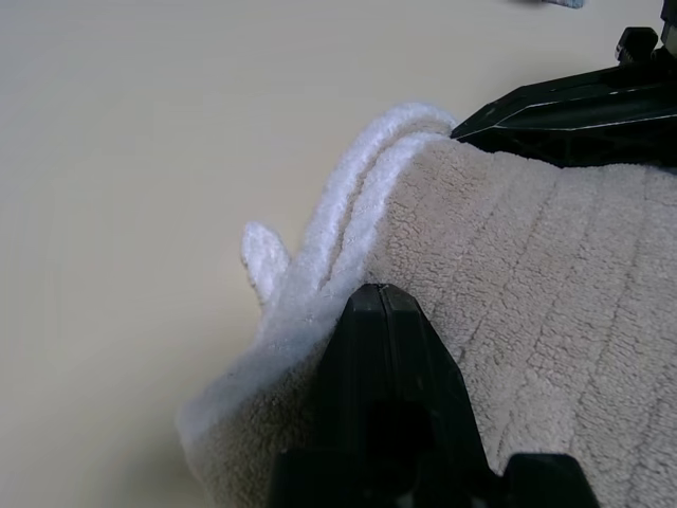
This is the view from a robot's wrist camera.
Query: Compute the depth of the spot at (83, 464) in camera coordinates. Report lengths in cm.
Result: 11.7 centimeters.
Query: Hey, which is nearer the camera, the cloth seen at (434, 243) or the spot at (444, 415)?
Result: The spot at (444, 415).
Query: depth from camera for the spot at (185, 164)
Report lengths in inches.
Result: 7.4 inches.
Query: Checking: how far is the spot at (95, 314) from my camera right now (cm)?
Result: 14.6 centimeters.
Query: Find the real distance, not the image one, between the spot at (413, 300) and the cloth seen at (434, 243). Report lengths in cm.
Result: 3.0 centimeters.
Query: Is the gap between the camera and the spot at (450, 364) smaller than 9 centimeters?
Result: Nope.
